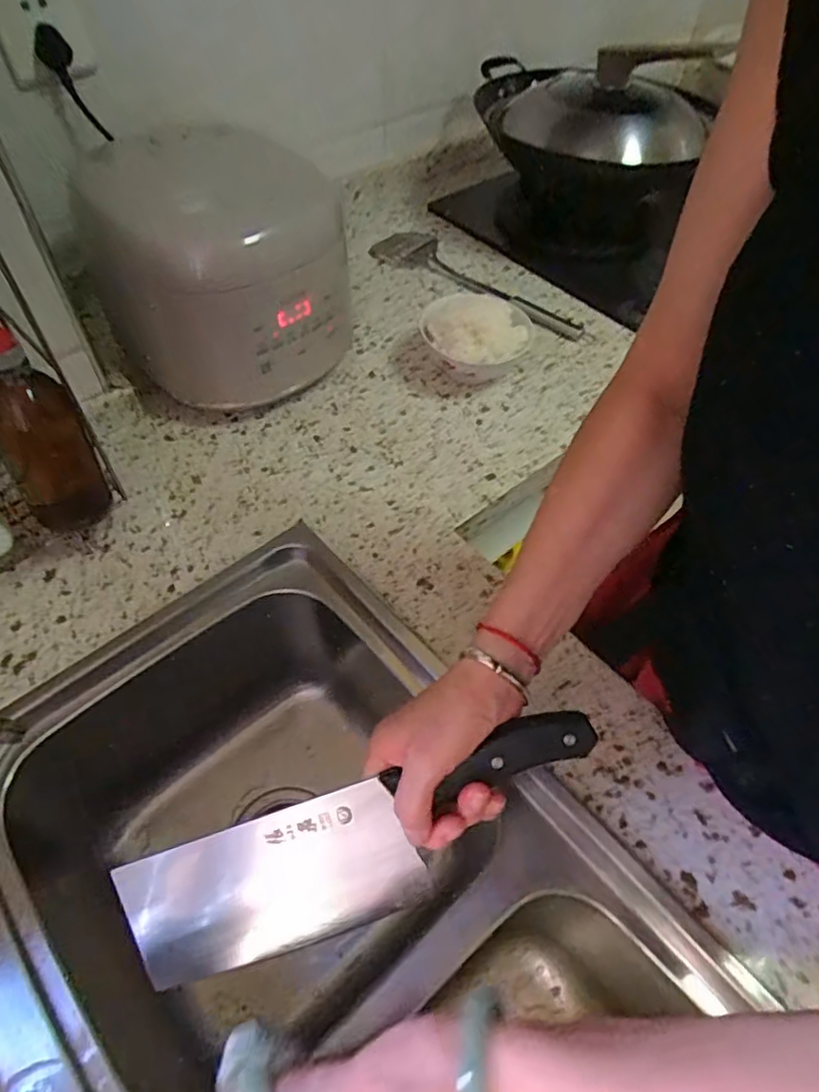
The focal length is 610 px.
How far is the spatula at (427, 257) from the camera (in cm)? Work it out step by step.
Edge pixels: (373, 244), (585, 331)
Real size: about 32.5 cm
Size in the image = sqrt((585 - 373)^2 + (331 - 244)^2) = 229 px
Distance = focal length * real size / size in the image = 610 * 32.5 / 229 = 86.6 cm
